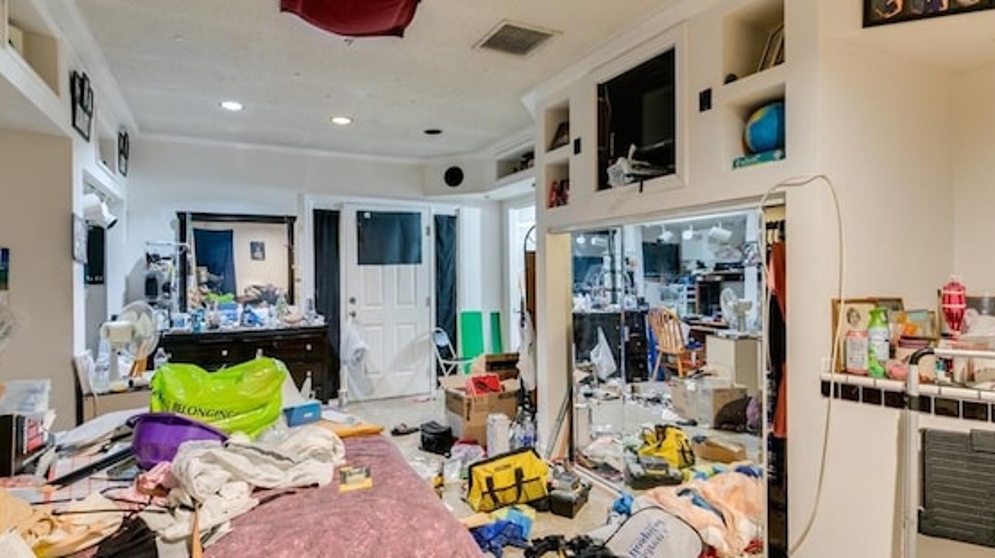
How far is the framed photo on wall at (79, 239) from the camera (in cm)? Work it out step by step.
Edges: (78, 215), (78, 263)
True span ~ 25.2 cm
Span in pixels = 263 - 215 = 48 px
Focal length ~ 510 px
Distance from the camera = focal length * true span / span in pixels = 510 * 25.2 / 48 = 267.8 cm
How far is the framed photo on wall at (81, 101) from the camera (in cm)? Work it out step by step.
Edges: (82, 71), (84, 140)
True span ~ 37.6 cm
Span in pixels = sqrt((84 - 82)**2 + (140 - 71)**2) = 69 px
Distance from the camera = focal length * true span / span in pixels = 510 * 37.6 / 69 = 277.9 cm
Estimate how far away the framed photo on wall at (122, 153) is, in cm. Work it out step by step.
Edges: (123, 130), (123, 177)
True span ~ 38.2 cm
Span in pixels = 177 - 130 = 47 px
Distance from the camera = focal length * true span / span in pixels = 510 * 38.2 / 47 = 414.5 cm
